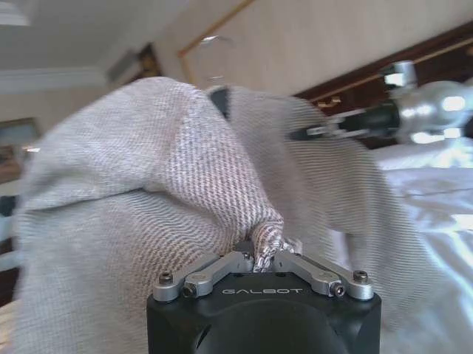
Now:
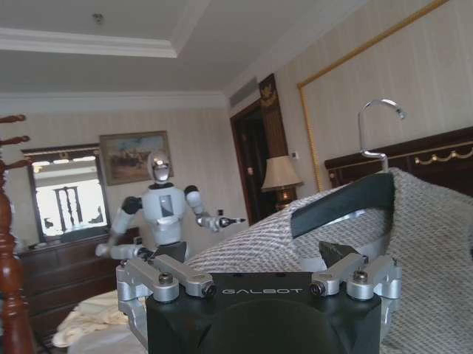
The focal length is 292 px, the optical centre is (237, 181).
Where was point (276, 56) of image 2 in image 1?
[151, 23]
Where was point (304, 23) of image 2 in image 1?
out of view
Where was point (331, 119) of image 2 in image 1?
[217, 85]
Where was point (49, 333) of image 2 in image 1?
out of view
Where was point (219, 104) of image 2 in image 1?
[96, 80]
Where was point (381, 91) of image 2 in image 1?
[257, 54]
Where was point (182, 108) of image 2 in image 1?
[51, 88]
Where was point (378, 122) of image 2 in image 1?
[259, 83]
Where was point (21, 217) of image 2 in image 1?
out of view
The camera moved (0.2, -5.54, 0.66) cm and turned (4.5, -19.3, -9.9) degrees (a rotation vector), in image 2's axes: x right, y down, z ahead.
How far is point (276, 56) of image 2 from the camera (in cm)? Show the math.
Match in image 1: (151, 23)
Lens distortion: small
Corrected for the turn = (151, 23) rotated by (-4.5, 19.3, 9.9) degrees = (277, 52)
Shift in y = 52 − 56 = -4 px, too small to triangulate
Depth by eye ≈ 309.3 cm
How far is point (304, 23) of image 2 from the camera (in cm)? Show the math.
Match in image 1: out of view, so can't triangulate
Depth by eye ≈ 267.3 cm
